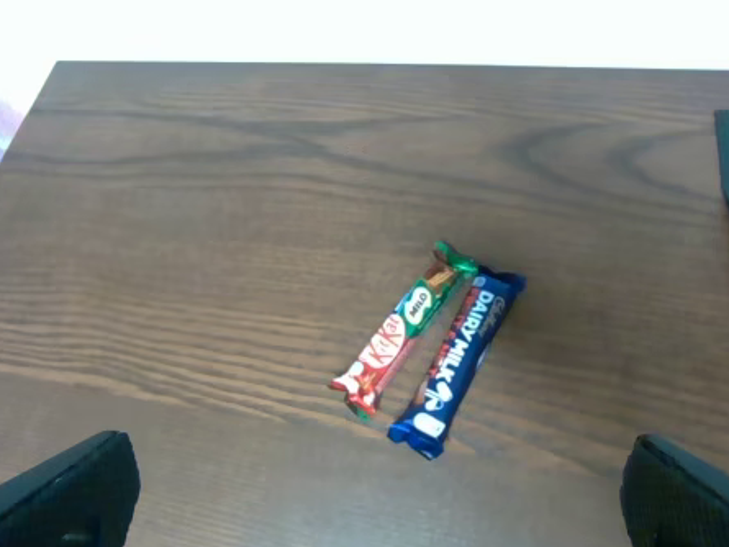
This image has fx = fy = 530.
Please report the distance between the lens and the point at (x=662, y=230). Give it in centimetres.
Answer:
Somewhere near 40.2 centimetres.
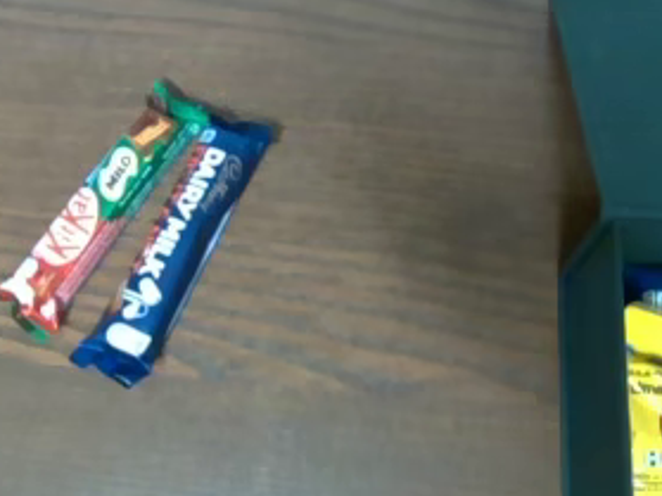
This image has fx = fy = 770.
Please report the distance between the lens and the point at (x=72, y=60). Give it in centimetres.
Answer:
Somewhere near 43.3 centimetres.
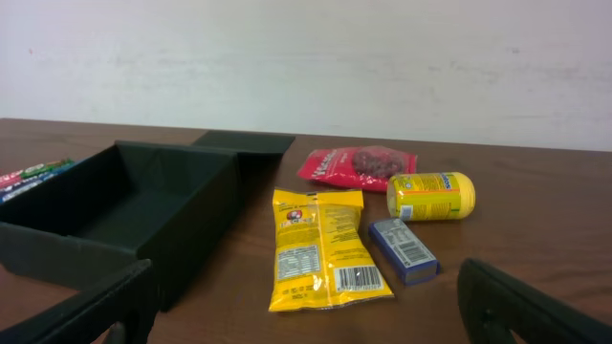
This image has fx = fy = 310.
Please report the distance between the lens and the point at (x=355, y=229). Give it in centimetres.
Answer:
Somewhere near 31.7 centimetres.
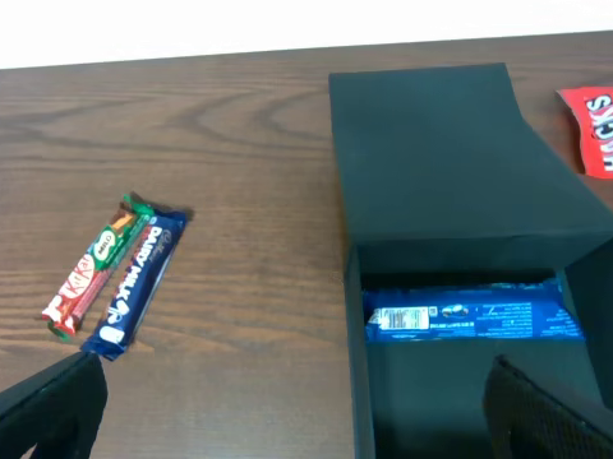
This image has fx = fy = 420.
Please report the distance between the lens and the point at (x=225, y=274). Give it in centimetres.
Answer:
Somewhere near 38.6 centimetres.
